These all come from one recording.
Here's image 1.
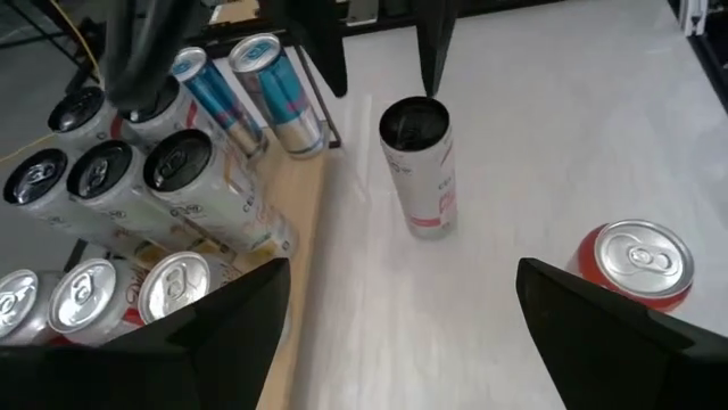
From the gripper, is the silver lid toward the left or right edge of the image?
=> right
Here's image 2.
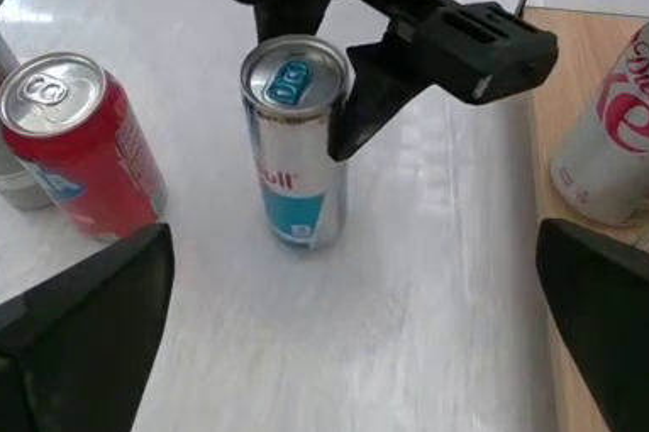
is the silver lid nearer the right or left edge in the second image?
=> left
